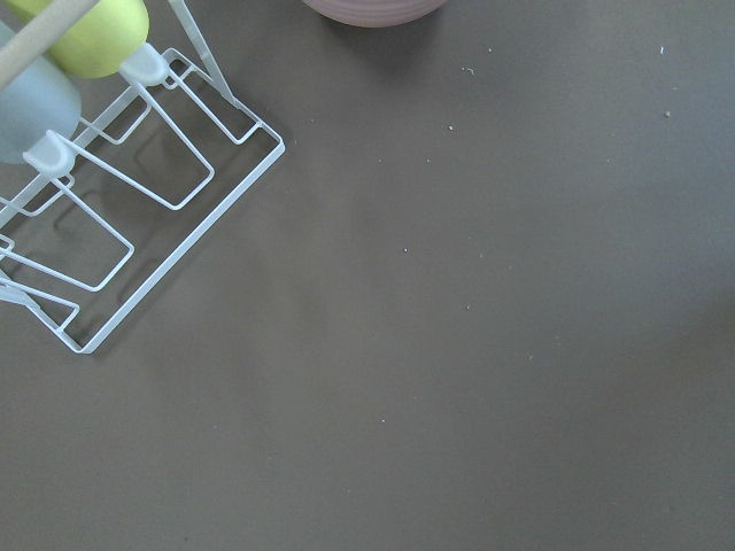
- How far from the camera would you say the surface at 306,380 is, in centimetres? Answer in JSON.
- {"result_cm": 40.5}
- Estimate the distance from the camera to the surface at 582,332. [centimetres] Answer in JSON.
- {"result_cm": 41.0}
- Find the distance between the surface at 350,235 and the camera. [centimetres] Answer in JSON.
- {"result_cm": 42.6}
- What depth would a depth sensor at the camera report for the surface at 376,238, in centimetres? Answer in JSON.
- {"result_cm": 42.5}
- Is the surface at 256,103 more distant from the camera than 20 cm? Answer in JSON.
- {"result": true}
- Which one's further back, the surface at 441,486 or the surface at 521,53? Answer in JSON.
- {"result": "surface at 521,53"}
